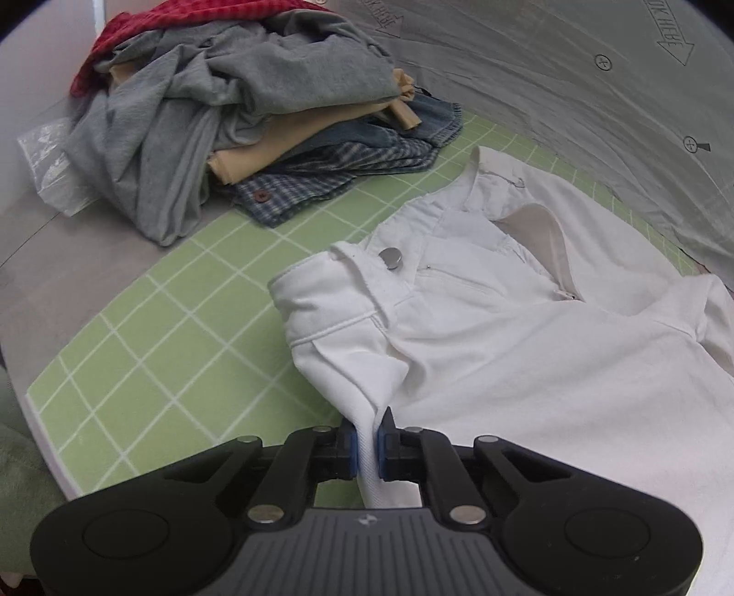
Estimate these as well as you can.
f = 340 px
Q1. What's the depth to the green grid mat located at <152, 339>?
1) 7.7 inches
2) 5.4 inches
A1. 1

Q2. Distance from the green grid mat located at <152, 339> to the point at <248, 91>?
1) 8.0 inches
2) 13.2 inches
3) 35.5 inches
4) 21.6 inches
A2. 1

Q3. Which sits closer to the camera, the point at <248, 91> or the point at <294, 443>, in this frame?
1) the point at <248, 91>
2) the point at <294, 443>
A3. 2

Q4. How far from the point at <96, 364> is the point at <186, 329>?
1) 1.8 inches
2) 2.9 inches
A4. 2

